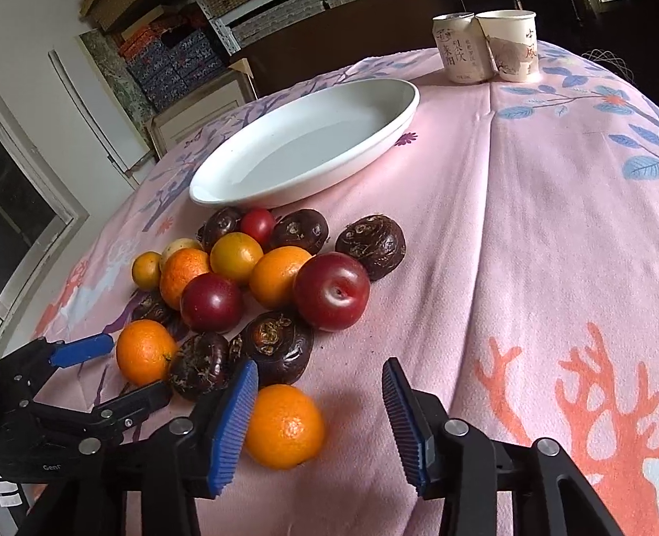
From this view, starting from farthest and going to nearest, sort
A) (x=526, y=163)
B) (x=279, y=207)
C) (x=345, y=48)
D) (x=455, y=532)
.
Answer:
(x=345, y=48) > (x=279, y=207) > (x=526, y=163) > (x=455, y=532)

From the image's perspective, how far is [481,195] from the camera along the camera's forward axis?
0.611 ft

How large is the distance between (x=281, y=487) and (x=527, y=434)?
101 millimetres

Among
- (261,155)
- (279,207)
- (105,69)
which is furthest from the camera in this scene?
(105,69)

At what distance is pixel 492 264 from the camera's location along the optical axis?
0.489ft

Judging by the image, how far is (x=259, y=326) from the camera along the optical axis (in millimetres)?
159

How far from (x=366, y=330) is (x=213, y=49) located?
1499mm

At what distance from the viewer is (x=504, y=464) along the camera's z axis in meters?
0.06

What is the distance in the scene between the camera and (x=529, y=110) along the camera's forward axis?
228 millimetres

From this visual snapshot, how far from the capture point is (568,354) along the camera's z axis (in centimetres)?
10.2

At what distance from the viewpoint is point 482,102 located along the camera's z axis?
271 millimetres

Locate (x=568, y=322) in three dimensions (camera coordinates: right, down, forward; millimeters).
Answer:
(104, 22, 111)

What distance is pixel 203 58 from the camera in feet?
3.83

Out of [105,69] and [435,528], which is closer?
[435,528]

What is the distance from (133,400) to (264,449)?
0.300ft

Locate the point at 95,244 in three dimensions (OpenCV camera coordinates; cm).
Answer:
(-40.6, -4.6, 45.4)

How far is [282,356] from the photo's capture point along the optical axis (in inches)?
5.67

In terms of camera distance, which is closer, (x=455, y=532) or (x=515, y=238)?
(x=455, y=532)

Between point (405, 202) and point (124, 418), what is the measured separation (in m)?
0.22

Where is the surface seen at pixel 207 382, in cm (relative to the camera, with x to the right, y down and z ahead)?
(-6.3, 5.9, 15.2)

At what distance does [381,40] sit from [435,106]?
0.90 metres
